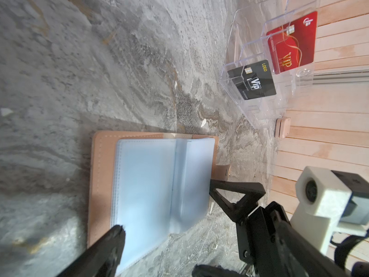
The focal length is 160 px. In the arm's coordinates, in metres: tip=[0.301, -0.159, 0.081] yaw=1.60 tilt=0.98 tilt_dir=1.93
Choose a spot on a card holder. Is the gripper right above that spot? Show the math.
Card holder: at (149, 182)
Going straight down, the gripper lands at: (145, 200)
Offset right in the picture ≈ 0.005 m
Offset up in the picture ≈ 0.012 m
Picture right, in the arm's axes = (cos(yaw), sin(yaw)) = (cos(1.60), sin(1.60)) = (-0.029, 1.000)
Picture up, in the arm's axes = (-sin(yaw), cos(yaw)) = (-1.000, -0.029)
Move = offset right × picture right + offset up × picture up = 0.005 × (-0.029, 1.000) + 0.012 × (-1.000, -0.029) = (-0.012, 0.005) m
Goal = tip + move = (0.301, -0.159) + (-0.012, 0.005) = (0.289, -0.154) m
Length of the move = √((-0.012)² + 0.005²) = 0.013 m
Lined up (within 0.02 m)? 0.013 < 0.02, so yes
